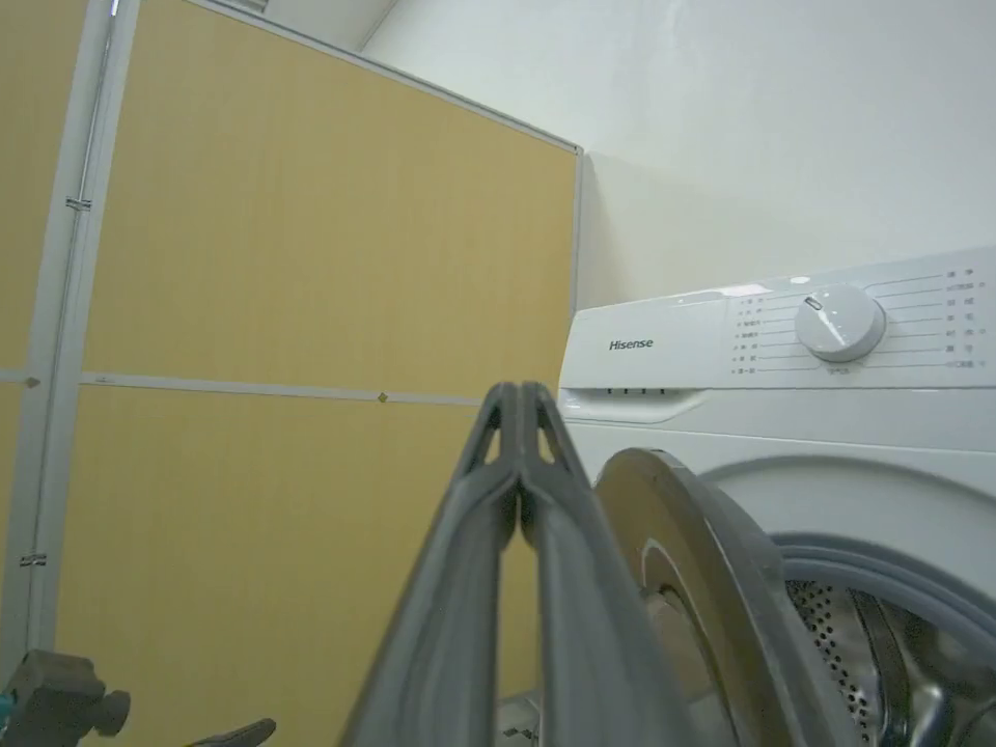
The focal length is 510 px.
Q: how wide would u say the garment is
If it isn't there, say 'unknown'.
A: unknown
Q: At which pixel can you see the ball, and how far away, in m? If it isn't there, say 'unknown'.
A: unknown
